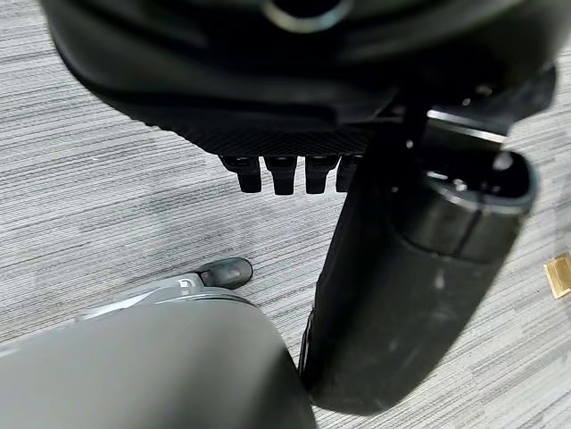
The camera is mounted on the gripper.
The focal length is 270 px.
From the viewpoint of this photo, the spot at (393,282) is 6.2 centimeters away.
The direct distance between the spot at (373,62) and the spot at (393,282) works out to 4.6 centimeters.
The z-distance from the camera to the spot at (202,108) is 6.4 centimeters.
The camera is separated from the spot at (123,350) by 11.5 centimeters.
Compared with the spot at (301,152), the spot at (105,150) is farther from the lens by 49.6 centimeters.
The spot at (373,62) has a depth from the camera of 5.2 centimeters.
